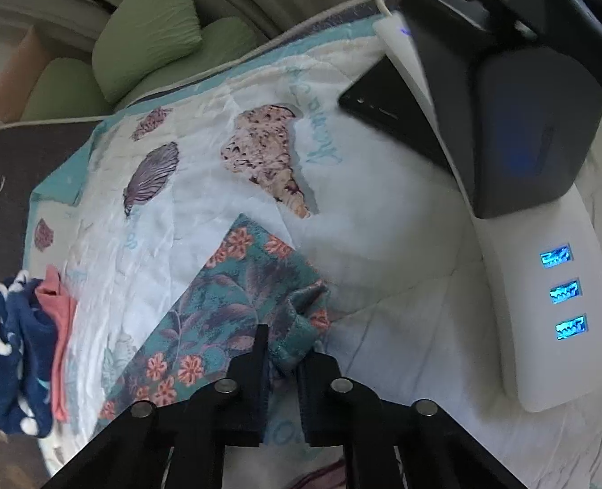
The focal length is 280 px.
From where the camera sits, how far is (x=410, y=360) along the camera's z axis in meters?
0.092

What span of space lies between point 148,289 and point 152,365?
70 mm

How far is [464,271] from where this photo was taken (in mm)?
99

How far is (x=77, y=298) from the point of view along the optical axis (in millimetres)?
255

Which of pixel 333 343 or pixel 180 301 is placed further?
pixel 180 301

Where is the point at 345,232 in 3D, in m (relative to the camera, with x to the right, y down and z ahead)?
(0.021, -0.006, 0.131)

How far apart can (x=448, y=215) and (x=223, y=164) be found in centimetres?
16.6

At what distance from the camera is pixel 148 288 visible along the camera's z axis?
18.8 centimetres

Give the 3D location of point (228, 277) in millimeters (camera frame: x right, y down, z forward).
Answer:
(-38, 17, 142)

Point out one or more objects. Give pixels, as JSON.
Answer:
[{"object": "white charger", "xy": [559, 305]}]

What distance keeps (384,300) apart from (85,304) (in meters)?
0.313

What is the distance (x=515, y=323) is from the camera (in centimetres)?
6.8

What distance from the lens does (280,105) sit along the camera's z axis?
0.204 meters

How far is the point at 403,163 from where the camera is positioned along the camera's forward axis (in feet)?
0.439

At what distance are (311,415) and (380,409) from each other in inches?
0.78

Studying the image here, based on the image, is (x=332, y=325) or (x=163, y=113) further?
(x=163, y=113)

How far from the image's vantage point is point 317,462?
8.5 cm

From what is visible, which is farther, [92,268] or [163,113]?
[163,113]
